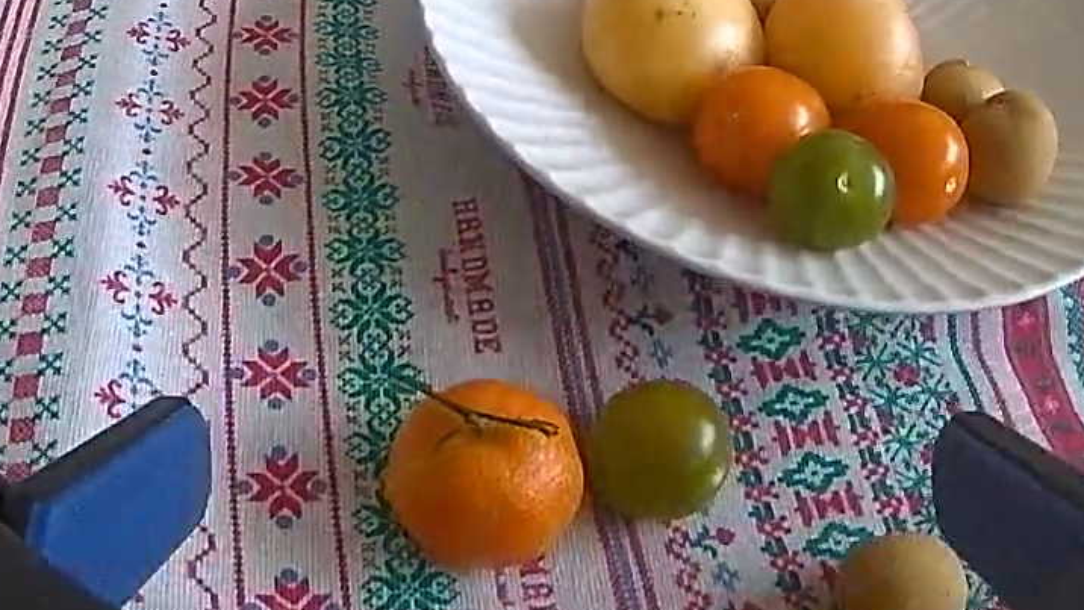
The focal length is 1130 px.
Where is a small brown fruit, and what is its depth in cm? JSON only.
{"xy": [903, 592], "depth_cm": 20.2}
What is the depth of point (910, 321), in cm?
27.1
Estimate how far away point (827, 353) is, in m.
0.267
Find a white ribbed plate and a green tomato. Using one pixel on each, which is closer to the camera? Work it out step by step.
White ribbed plate: at (517, 29), depth: about 29.7 cm
Green tomato: at (660, 448), depth: about 22.0 cm
Depths: 22.0 < 29.7
Answer: green tomato
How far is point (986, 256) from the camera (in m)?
0.251
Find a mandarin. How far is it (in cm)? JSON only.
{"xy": [486, 476], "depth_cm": 20.4}
